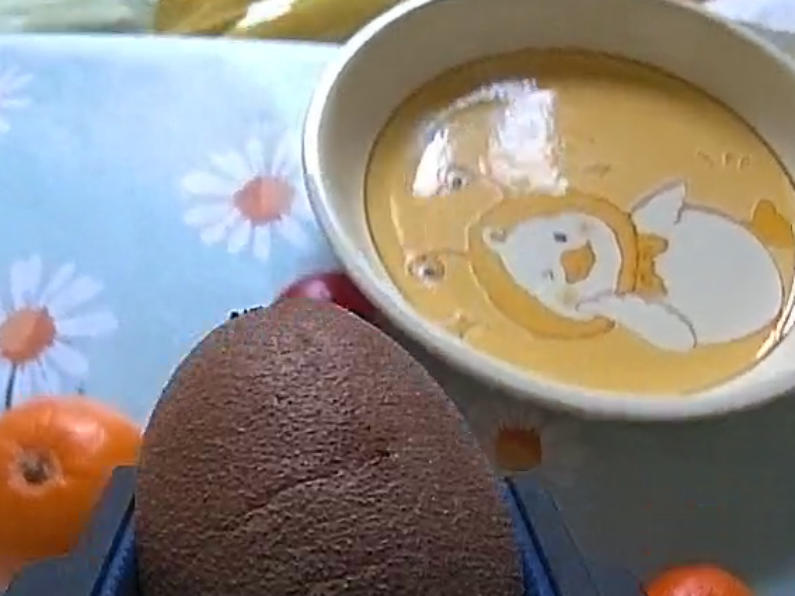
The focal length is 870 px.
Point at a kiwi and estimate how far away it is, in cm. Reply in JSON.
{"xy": [333, 585], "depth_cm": 8.6}
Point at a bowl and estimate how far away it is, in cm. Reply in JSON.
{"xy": [464, 21], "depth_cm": 33.0}
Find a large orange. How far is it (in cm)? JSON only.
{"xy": [37, 471], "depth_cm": 19.7}
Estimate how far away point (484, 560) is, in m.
0.093
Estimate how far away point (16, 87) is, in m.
0.355
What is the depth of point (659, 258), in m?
0.277
